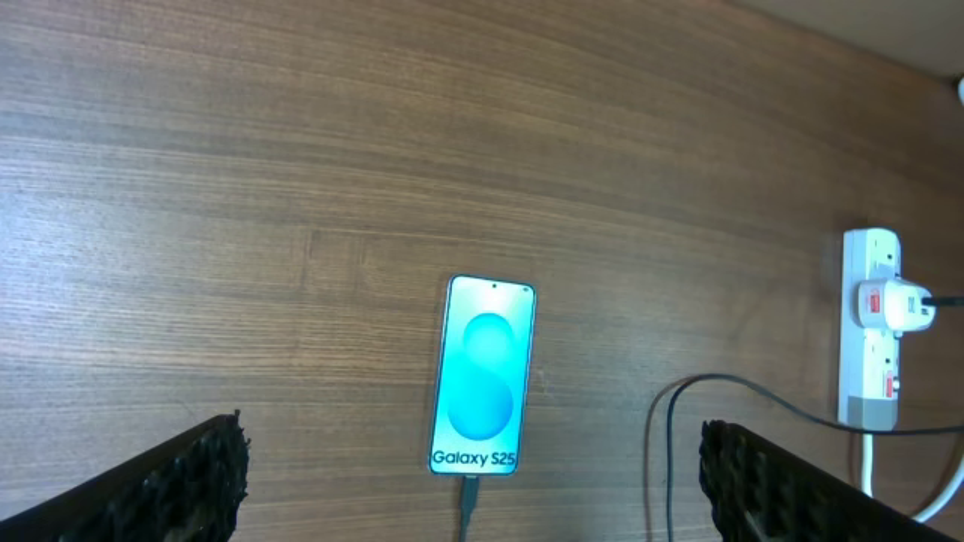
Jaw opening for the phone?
About 6.8 centimeters
